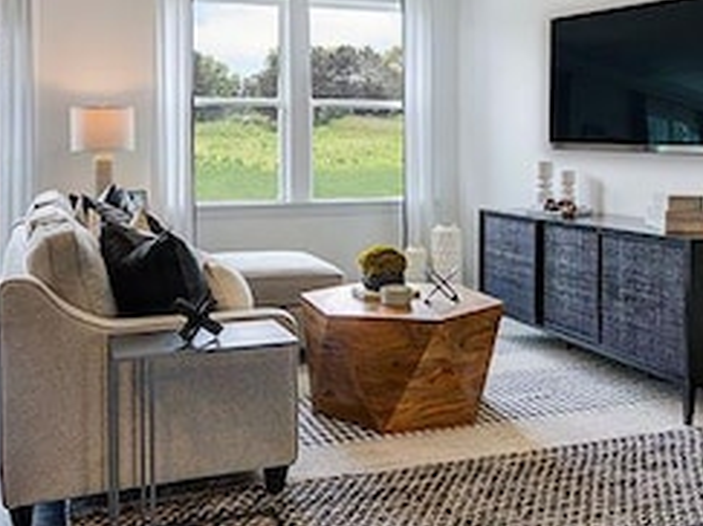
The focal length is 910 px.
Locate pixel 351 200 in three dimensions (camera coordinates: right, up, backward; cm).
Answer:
(2, 48, -684)

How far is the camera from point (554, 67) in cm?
541

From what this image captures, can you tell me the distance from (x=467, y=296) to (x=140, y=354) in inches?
71.2

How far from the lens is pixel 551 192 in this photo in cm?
544

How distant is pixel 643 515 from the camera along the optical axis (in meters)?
2.89

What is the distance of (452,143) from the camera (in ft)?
22.8

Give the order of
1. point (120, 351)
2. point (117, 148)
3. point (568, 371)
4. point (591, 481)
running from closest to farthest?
point (120, 351) < point (591, 481) < point (568, 371) < point (117, 148)

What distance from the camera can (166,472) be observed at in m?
3.00

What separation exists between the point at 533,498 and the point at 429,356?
2.69 ft

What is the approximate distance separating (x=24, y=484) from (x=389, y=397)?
4.63ft

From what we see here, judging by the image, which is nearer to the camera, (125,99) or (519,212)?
(519,212)

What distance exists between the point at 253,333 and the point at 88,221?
8.68ft

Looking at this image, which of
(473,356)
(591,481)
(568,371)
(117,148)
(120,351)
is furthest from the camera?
(117,148)

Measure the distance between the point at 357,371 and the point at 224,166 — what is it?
3.18 metres

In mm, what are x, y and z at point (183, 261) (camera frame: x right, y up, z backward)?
(-514, 14, -2915)

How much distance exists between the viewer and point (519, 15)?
5920 mm

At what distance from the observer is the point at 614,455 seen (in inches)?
134

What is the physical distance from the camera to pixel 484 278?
17.9 ft

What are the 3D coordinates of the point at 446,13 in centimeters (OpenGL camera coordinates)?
(75, 193, -683)

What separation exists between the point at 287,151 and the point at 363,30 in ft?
3.61

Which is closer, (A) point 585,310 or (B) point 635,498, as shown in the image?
(B) point 635,498

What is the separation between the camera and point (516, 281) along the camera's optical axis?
5.05 metres

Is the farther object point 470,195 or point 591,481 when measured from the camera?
point 470,195
